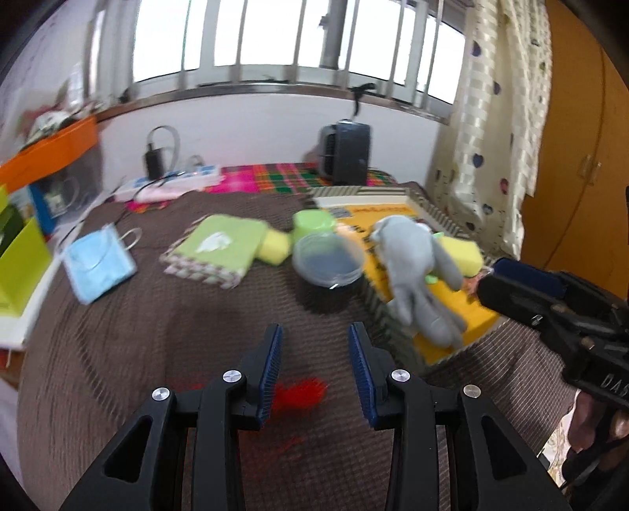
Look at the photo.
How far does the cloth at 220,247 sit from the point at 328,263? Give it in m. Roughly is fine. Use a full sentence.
The straight-line distance between the point at 328,263 and the cloth at 220,247 is 0.14 m.

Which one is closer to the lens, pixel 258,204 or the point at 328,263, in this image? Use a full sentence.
When pixel 258,204 and the point at 328,263 are compared by distance to the camera, the closer is the point at 328,263.

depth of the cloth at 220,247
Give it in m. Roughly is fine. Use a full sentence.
The picture puts the cloth at 220,247 at a depth of 0.28 m.

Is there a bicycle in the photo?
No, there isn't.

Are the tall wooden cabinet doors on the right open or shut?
The cabinet doors are shut.

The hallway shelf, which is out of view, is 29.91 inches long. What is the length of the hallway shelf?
29.91 inches

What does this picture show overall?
Black gripper jaws reach over a table with a brown textured cover, holding a plush toy, a face mask and other small items, in a room with barred windows.

